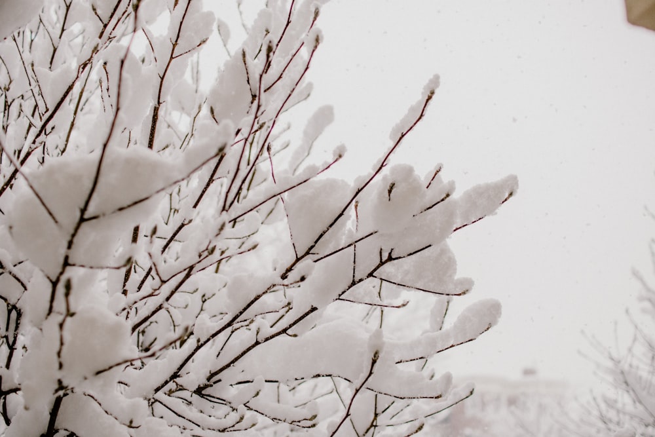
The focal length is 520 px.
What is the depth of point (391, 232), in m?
0.751
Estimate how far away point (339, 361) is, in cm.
80.2
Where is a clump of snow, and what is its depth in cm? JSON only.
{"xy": [414, 109], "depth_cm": 70.5}
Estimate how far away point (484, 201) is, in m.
0.765
